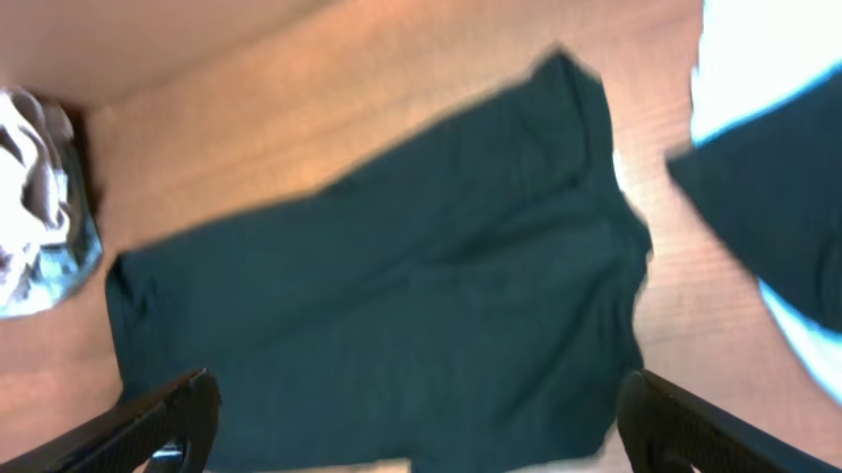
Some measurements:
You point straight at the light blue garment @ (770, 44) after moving 0.29 m right and 0.07 m up.
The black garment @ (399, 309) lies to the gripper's left.
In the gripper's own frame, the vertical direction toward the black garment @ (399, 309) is down.
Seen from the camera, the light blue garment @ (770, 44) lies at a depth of 0.35 m.
